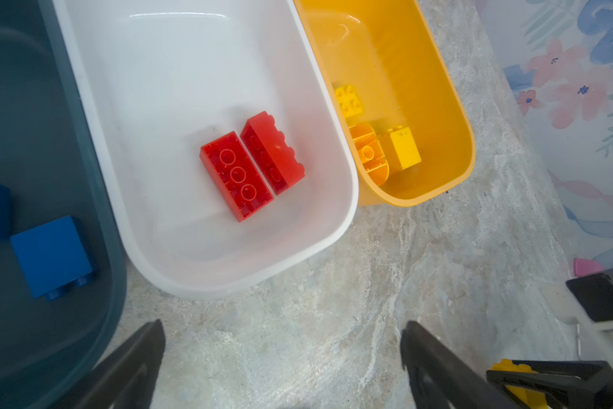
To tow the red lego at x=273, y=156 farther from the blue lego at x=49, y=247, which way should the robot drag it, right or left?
right
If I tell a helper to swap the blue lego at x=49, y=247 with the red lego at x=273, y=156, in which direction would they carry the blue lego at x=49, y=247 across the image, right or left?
right
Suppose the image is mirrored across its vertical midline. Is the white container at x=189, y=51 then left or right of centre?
right
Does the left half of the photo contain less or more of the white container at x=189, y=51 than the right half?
more
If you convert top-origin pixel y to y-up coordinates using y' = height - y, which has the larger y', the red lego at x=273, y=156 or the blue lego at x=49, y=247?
the red lego
